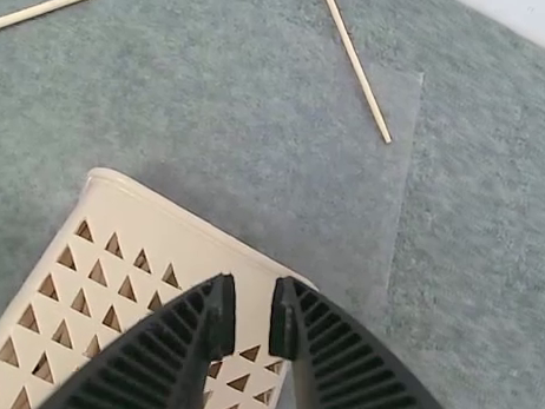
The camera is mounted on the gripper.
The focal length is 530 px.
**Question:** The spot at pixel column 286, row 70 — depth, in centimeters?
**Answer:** 41.3 cm.

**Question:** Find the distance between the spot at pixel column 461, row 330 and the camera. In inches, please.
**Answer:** 16.2 in.

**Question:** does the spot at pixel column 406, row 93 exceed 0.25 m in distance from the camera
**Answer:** Yes.

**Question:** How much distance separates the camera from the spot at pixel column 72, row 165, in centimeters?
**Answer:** 33.4 cm.

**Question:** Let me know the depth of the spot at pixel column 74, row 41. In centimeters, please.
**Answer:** 35.5 cm.

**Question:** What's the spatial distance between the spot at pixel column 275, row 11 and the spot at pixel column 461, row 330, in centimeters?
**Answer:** 28.6 cm.

